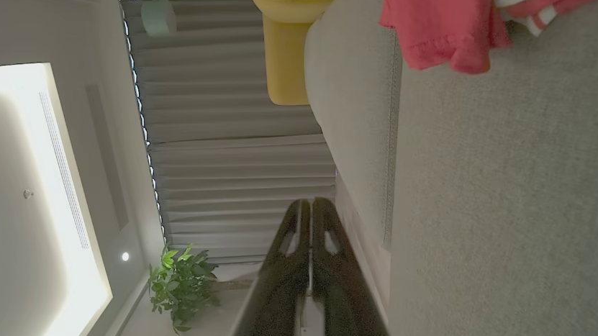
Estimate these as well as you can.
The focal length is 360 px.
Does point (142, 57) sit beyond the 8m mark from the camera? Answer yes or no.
No
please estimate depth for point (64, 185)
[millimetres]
3076mm
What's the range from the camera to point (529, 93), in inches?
6.4in
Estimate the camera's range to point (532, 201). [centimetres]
16.1cm
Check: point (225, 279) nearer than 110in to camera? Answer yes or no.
No
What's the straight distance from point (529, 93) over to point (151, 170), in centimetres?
419.6cm
